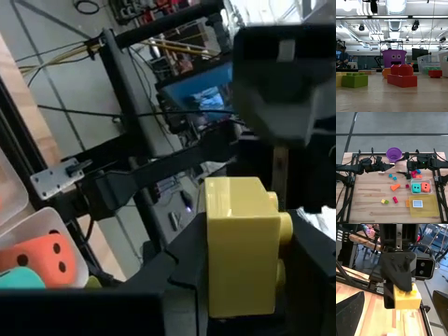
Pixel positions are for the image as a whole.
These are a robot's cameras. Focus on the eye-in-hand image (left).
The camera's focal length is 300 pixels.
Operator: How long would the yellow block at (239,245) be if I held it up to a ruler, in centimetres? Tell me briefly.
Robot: 4.2cm, roughly.
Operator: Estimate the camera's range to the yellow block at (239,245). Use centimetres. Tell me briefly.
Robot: Its depth is about 7.9cm.
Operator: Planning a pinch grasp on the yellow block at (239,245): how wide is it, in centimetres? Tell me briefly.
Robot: roughly 1.9cm
